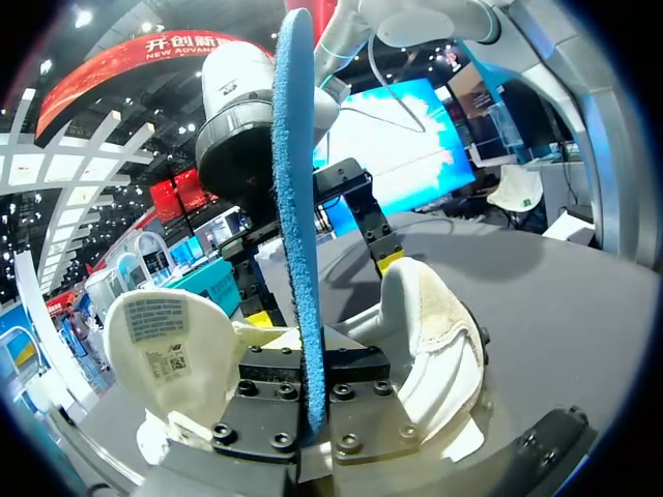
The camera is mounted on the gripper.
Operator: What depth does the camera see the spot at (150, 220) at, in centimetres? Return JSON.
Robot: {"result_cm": 531.5}
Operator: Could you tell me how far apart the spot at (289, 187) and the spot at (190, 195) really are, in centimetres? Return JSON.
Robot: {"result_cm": 715.0}
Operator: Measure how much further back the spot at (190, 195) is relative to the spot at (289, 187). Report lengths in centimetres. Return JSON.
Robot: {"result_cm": 564.3}
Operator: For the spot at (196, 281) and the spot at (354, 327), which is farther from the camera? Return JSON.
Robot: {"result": "spot at (196, 281)"}
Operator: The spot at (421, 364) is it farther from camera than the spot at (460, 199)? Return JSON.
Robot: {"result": false}
